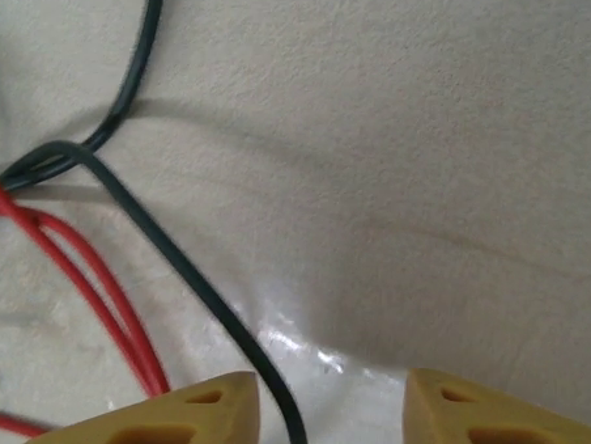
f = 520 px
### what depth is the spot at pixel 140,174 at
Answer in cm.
11.4 cm, roughly.

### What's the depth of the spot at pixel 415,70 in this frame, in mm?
About 86 mm from the camera.

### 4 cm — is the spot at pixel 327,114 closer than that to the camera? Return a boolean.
False

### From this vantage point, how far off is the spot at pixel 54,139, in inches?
4.8 in or so.

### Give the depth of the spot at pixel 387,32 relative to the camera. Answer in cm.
8.7 cm or so.

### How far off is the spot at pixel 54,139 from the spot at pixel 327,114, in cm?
About 6.7 cm apart.

